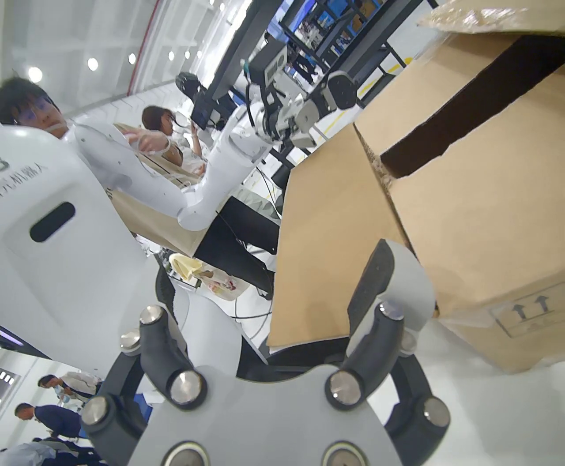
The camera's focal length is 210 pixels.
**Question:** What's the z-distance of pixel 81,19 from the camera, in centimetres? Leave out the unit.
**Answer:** 297.7

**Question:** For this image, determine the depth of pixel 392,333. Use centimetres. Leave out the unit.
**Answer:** 6.9

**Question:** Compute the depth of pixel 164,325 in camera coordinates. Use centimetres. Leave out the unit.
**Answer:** 7.6

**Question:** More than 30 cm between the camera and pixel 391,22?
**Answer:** yes

